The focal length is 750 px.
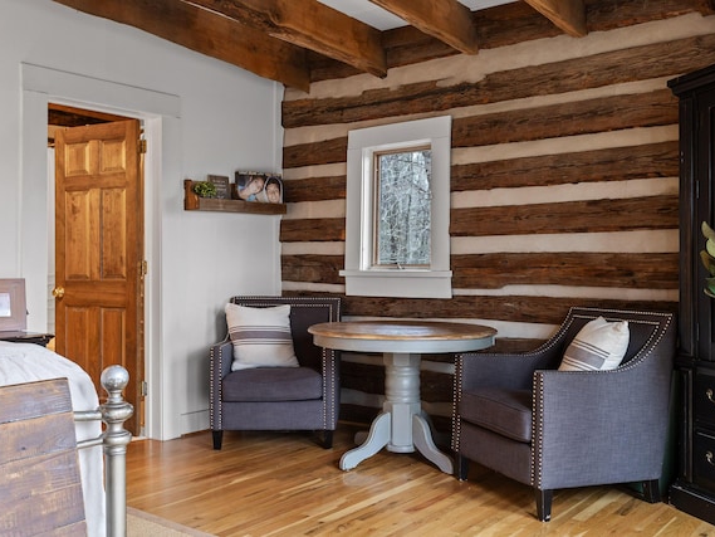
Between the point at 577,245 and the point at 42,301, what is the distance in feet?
9.96

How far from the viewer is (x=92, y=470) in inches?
92.8

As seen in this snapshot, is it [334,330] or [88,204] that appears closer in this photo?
[334,330]

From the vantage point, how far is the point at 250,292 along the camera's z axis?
5.53 metres

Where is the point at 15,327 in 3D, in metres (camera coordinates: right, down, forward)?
(-1.80, 0.31, 4.00)

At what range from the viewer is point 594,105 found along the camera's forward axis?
4164 millimetres

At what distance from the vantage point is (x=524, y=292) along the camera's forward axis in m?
4.47

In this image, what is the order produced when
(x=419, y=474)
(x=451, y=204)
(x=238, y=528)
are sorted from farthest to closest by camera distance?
(x=451, y=204), (x=419, y=474), (x=238, y=528)

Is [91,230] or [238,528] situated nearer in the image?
[238,528]

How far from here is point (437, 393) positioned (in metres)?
4.87

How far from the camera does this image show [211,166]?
206 inches

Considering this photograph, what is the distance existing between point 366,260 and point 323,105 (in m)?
1.20

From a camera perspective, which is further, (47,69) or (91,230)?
(91,230)

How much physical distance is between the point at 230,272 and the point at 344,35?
1.81 m

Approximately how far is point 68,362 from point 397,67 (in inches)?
128

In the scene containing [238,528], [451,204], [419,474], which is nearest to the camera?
[238,528]

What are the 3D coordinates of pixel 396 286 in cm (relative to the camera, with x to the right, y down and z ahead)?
(26, 12, 508)

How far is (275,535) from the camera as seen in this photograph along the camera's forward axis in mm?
3173

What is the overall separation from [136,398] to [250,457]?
103 cm

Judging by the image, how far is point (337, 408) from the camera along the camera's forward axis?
183 inches

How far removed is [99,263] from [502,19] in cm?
309

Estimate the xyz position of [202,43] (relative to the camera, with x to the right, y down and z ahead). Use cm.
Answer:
(-99, -145, 486)

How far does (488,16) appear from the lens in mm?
4604
